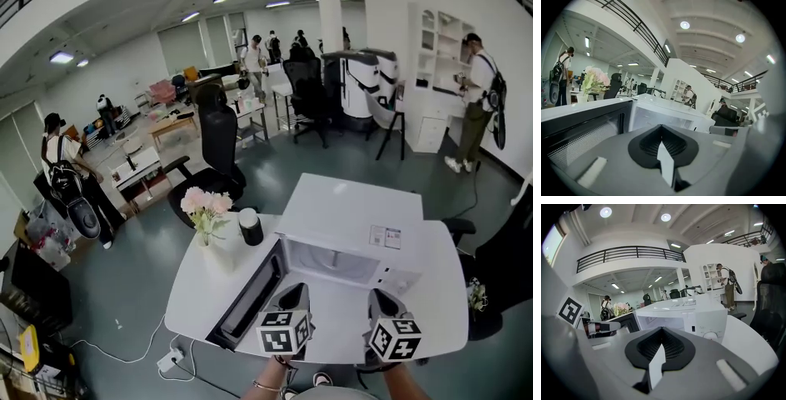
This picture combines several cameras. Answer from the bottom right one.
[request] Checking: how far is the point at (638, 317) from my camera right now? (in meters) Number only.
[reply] 0.33
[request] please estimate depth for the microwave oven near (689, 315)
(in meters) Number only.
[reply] 0.16
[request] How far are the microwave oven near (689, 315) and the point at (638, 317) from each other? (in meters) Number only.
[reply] 0.29
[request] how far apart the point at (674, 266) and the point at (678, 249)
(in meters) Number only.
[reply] 1.77
